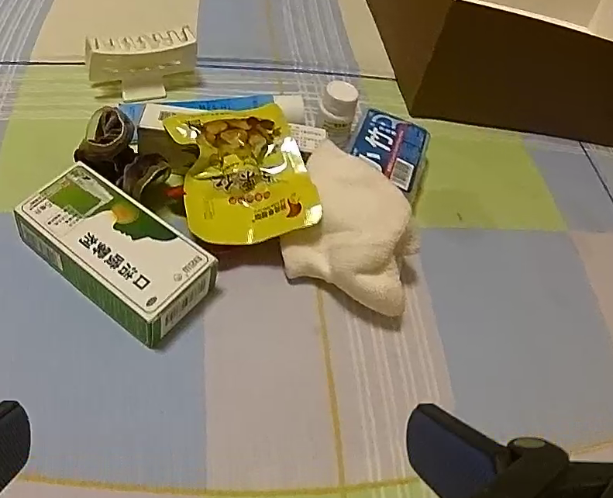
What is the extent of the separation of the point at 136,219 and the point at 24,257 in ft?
0.26

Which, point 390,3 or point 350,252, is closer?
point 350,252

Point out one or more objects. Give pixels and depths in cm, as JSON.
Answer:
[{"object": "green carton", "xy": [118, 254], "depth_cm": 30.5}]

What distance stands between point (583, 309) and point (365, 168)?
0.652 ft

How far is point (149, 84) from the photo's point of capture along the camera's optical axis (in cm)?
43.9

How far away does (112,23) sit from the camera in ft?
1.59

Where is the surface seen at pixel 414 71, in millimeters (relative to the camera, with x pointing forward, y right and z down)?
(471, 95, -149)

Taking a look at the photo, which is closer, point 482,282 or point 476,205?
point 482,282

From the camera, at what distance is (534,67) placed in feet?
1.46

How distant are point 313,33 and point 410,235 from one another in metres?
0.28

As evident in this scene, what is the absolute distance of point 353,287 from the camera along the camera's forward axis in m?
0.33

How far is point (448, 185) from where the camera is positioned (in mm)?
442

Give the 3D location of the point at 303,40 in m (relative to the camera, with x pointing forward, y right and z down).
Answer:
(0.521, 0.001, -0.195)

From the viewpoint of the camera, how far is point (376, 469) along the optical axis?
0.967 feet

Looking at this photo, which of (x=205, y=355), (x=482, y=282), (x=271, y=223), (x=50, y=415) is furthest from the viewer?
(x=482, y=282)

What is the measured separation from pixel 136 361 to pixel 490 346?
8.69 inches

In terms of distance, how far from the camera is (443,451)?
0.12 m

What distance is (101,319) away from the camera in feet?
1.02
